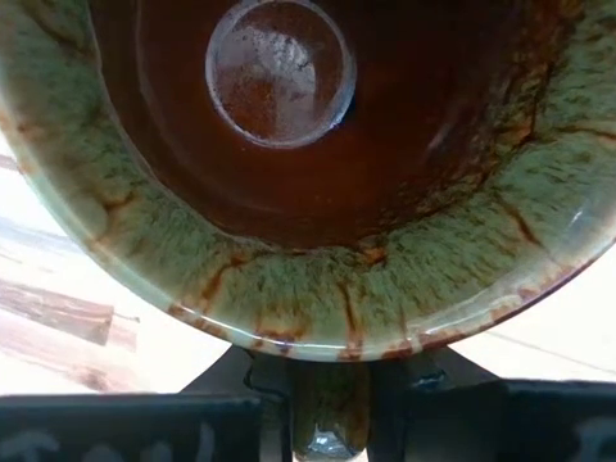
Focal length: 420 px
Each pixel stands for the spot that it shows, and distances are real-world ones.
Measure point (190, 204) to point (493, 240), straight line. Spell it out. six centimetres
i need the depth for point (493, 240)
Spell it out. seven centimetres
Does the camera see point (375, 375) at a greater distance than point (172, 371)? no
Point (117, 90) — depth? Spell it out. nine centimetres
